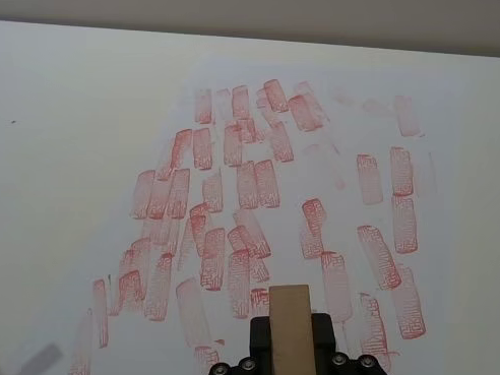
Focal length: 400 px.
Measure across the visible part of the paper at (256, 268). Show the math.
Real span ≈ 21.3 cm
Endpoints: (78, 259), (449, 278)
Span in pixels = √((449 − 78)² + (278 − 259)²) = 371 px
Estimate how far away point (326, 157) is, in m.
0.27
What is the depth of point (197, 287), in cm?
22.3
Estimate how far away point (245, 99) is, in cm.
30.8
